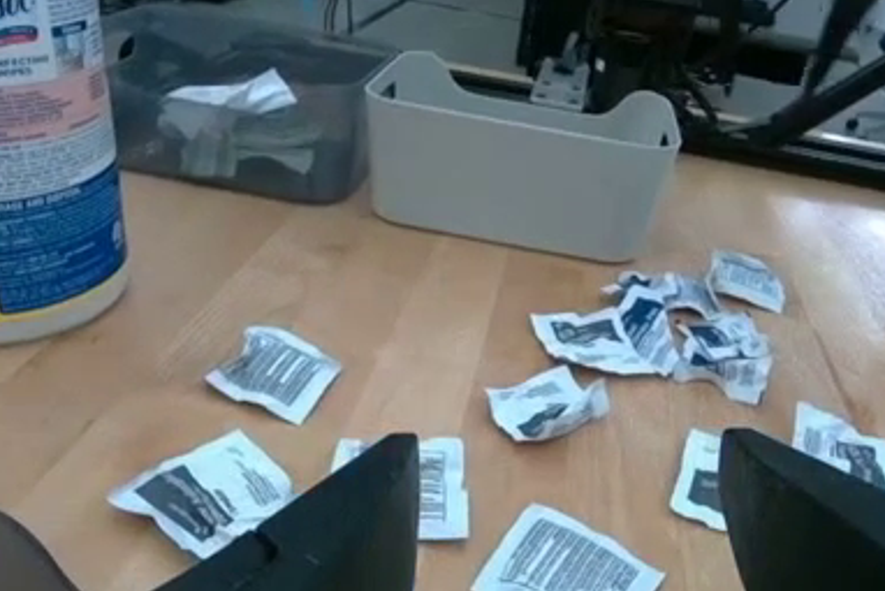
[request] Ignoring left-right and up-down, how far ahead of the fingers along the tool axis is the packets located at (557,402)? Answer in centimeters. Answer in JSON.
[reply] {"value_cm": 21.4}
